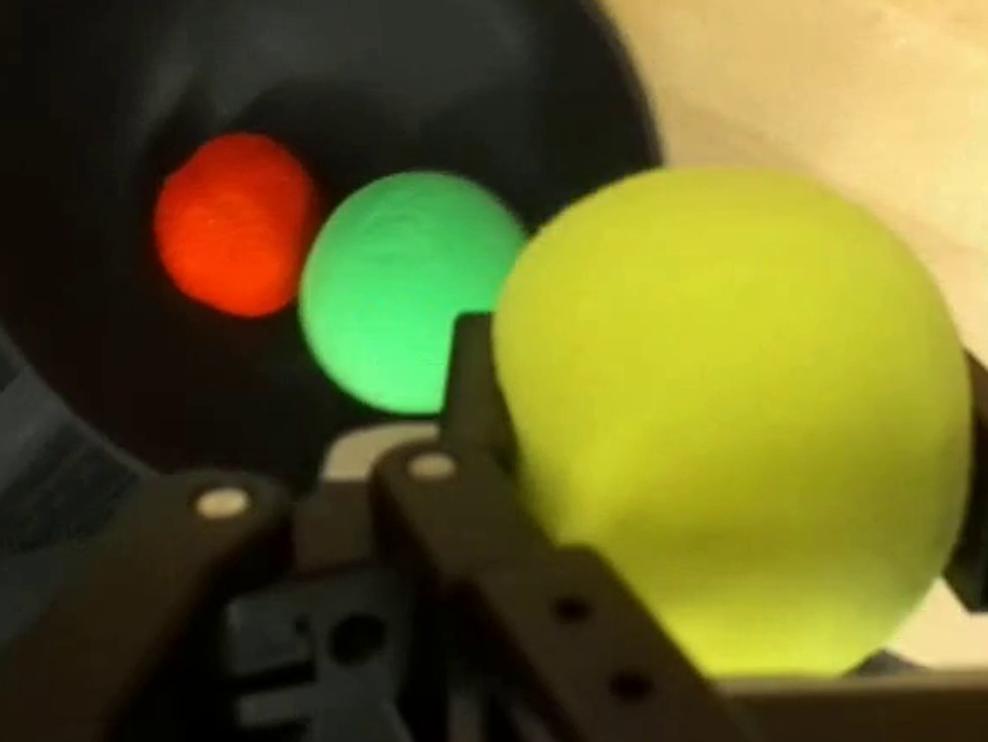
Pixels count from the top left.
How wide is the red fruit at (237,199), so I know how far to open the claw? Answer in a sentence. Edge to edge, the red fruit at (237,199) spans 1.5 inches.
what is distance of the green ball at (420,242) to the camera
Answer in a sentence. The green ball at (420,242) is at a depth of 11.2 inches.
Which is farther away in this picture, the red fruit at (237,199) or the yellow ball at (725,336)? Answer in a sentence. Comparing the red fruit at (237,199) with the yellow ball at (725,336), the object at greater depth is the red fruit.
